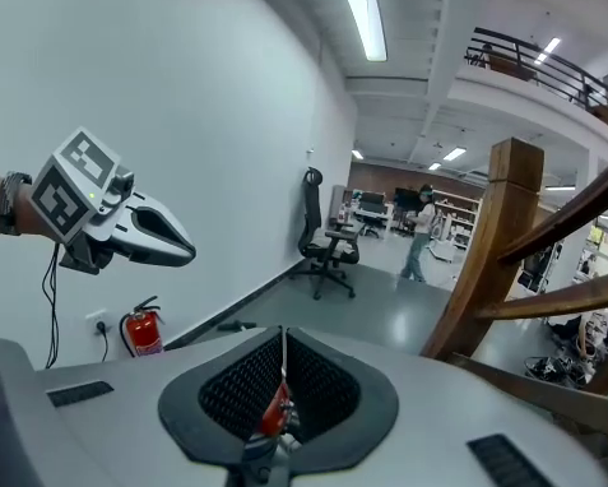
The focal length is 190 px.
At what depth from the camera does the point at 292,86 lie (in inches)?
46.72

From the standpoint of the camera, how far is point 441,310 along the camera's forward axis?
6.044 feet

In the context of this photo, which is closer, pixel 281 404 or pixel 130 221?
pixel 130 221

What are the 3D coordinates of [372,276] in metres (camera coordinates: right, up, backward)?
(0.886, -0.421, -2.434)

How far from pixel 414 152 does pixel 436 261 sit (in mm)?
2924

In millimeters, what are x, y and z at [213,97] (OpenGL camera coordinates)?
(-409, 676, -696)

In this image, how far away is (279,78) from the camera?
1040 mm

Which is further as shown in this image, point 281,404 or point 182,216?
point 182,216

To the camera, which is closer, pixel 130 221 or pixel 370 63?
pixel 130 221

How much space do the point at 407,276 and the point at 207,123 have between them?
3048 millimetres

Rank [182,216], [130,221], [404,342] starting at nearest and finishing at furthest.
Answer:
[130,221] → [182,216] → [404,342]

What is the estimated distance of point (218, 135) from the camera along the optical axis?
2.635ft

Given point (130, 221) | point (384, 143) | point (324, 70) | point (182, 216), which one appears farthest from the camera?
point (384, 143)

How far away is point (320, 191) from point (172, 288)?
6.181 feet

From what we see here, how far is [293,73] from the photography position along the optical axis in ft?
3.762

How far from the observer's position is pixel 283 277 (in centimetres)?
194.1

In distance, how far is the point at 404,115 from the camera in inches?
117.17

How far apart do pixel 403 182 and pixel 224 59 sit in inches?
226.75

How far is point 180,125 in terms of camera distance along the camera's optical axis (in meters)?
0.613

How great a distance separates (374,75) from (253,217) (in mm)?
2491

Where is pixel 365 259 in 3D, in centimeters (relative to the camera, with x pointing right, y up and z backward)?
(113.9, -30.1, -354.7)

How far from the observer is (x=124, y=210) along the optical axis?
0.538ft

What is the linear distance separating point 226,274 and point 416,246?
2.640 meters
